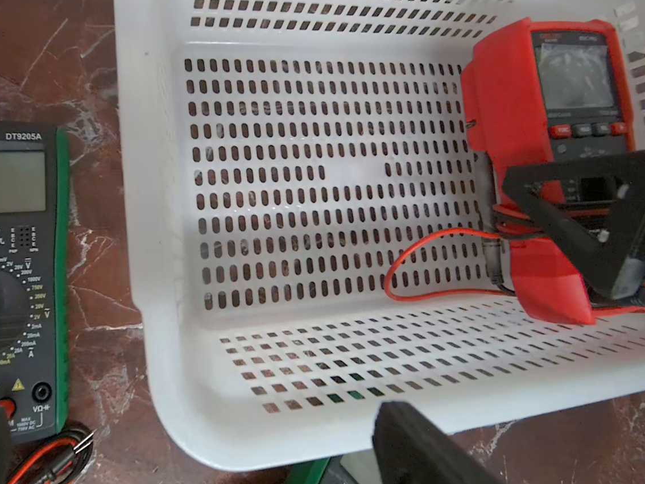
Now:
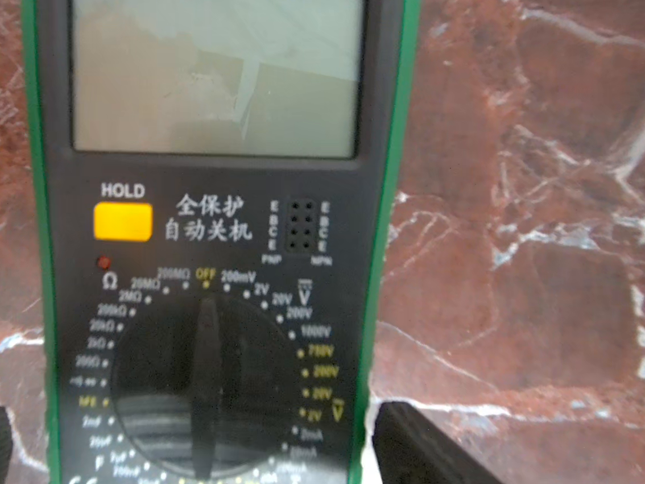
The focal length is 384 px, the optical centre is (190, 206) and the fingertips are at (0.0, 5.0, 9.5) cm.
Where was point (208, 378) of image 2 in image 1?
out of view
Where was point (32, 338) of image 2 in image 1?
out of view
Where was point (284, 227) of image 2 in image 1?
[17, 238]
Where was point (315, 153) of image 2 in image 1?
[30, 210]
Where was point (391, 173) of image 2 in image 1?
[60, 214]
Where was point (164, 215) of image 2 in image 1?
out of view
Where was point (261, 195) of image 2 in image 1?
[7, 226]
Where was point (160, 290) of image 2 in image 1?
out of view
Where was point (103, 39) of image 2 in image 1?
out of view
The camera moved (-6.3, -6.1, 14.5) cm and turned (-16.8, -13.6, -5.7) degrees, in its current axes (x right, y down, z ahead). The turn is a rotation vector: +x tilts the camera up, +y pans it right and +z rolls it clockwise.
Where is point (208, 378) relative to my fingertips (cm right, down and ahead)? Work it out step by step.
In image 1: out of view, so can't triangulate
Estimated depth ~ 8.7 cm
Right of the camera ~ 0.4 cm
Down from the camera ~ 3.6 cm
Offset = (right, down, depth) - fingertips = (0.4, 3.6, 8.7) - (0.0, 5.0, 9.5) = (0.4, -1.4, -0.8) cm
Between the fingers? maybe
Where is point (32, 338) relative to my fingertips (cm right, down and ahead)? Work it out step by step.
In image 1: out of view, so can't triangulate
Estimated depth ~ 11.9 cm
Right of the camera ~ -4.9 cm
Down from the camera ~ 3.8 cm
Offset = (right, down, depth) - fingertips = (-4.9, 3.8, 11.9) - (0.0, 5.0, 9.5) = (-4.9, -1.2, 2.4) cm
Between the fingers? no
